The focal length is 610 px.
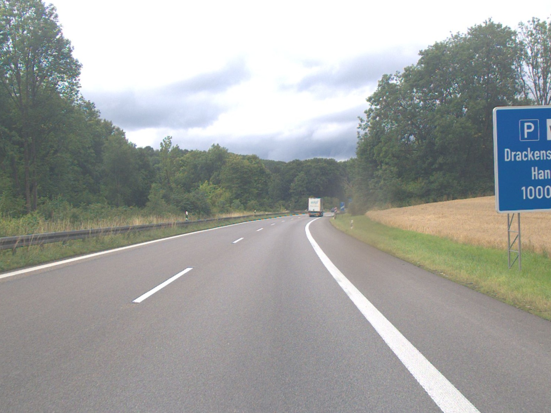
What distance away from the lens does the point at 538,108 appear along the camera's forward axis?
53.7ft

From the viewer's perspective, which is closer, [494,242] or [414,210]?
[494,242]

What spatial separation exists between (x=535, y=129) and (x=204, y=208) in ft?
156

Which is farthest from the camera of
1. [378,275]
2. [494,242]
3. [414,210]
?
[414,210]

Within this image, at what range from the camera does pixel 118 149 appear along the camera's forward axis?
80625 mm

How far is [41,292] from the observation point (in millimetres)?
11257

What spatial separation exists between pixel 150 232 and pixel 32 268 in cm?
1584

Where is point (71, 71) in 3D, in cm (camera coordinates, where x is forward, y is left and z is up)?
(5976, 1983, 1248)

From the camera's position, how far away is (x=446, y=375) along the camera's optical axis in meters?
5.76

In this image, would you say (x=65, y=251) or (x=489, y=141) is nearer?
(x=489, y=141)

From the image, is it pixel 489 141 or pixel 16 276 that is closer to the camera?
pixel 16 276

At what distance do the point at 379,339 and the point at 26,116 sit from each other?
5784cm

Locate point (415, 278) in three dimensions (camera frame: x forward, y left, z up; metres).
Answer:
(14.33, -3.33, -1.62)

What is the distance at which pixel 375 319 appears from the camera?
28.8 feet

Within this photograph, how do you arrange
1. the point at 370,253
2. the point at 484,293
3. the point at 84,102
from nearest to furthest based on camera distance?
the point at 484,293
the point at 370,253
the point at 84,102

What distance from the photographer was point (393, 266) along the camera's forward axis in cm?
1725

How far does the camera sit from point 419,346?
697cm

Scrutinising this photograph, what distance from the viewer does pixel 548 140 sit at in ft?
58.8

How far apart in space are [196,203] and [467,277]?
155 feet

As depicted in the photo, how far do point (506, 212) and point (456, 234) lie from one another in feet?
59.8

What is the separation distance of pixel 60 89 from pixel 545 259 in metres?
51.0

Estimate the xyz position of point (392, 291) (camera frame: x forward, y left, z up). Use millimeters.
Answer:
(11682, -2263, -1573)

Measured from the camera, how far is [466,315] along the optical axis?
30.1 feet
